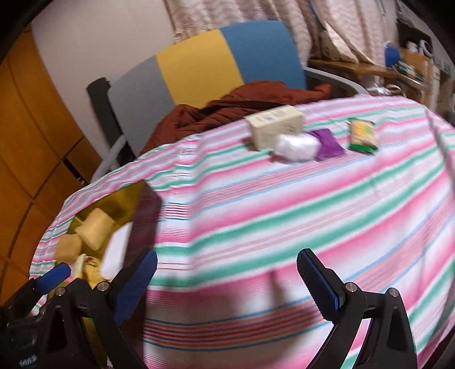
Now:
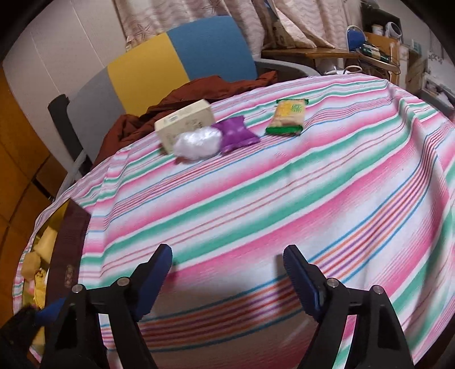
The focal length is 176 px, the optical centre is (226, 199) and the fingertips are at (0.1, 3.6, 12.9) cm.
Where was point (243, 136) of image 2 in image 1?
[334, 148]
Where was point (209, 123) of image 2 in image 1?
[299, 129]
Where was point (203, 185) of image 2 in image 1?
[314, 185]
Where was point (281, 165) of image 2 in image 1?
[367, 177]
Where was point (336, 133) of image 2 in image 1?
[399, 156]
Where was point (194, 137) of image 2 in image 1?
[296, 140]
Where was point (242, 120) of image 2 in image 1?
[330, 133]
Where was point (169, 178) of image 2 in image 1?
[270, 174]
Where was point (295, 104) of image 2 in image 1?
[366, 126]
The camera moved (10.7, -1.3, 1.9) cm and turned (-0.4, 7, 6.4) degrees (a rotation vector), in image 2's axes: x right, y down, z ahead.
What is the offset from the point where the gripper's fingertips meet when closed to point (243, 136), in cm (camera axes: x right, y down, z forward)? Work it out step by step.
In image 1: (334, 148)
Lens distortion: too large to triangulate
Depth: about 22.5 cm
Right of the camera: about 2.3 cm
Down from the camera: about -8.4 cm
From the fingertips = (right, down, depth) - fingertips = (2.3, -8.4, 22.5) - (0.1, 3.6, 12.9) = (2.2, -12.0, 9.6) cm
Would the fingertips close on that exact spot? no
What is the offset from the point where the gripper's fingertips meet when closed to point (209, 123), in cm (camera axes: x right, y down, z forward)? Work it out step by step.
In image 1: (299, 129)
Lens distortion: too large to triangulate
Depth: about 26.5 cm
Right of the camera: about -2.7 cm
Down from the camera: about -12.2 cm
From the fingertips = (right, down, depth) - fingertips = (-2.7, -12.2, 26.5) - (0.1, 3.6, 12.9) = (-2.8, -15.8, 13.6) cm
Would the fingertips close on that exact spot? no
